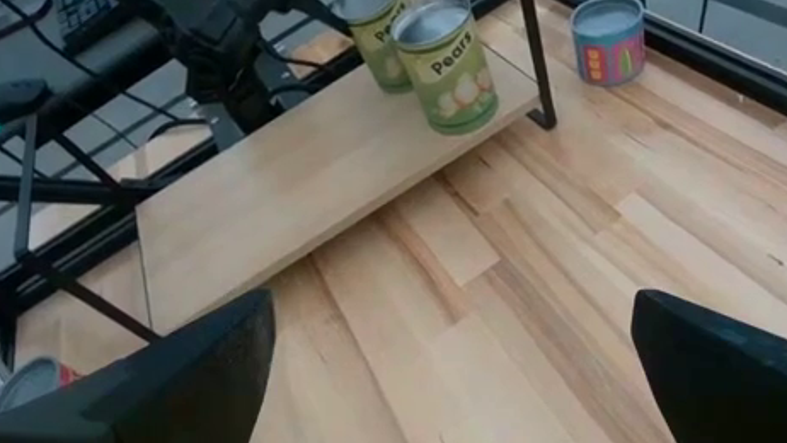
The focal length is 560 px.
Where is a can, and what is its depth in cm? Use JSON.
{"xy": [442, 55], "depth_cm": 43.2}
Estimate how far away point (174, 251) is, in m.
0.53
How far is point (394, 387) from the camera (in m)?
0.41
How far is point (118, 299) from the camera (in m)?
0.59
